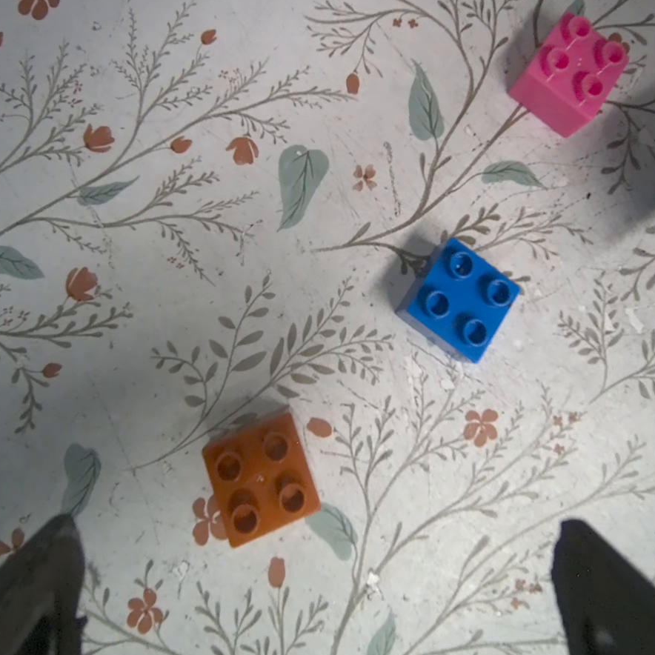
Estimate the distance that separates the orange brick at (x=266, y=496) and the pink end brick at (x=562, y=88). Report lengths in cm. Answer in JSON.
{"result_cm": 17.8}
Give me the range from the camera to the blue brick at (x=459, y=301). Report lengths in cm. Answer in JSON.
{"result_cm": 17.9}
How wide must the gripper open to fit around the blue brick at (x=459, y=301)? Report lengths in cm. Answer in JSON.
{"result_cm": 3.2}
Seen from the camera, which is farther off, the pink end brick at (x=562, y=88) or the orange brick at (x=266, y=496)? Answer in JSON.
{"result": "pink end brick"}
